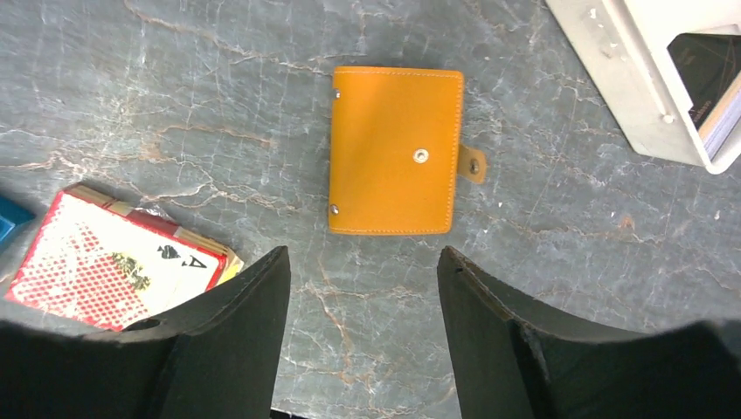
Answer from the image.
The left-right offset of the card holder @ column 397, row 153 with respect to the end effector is 1.9 cm right.
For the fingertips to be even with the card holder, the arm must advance 9.5 cm.
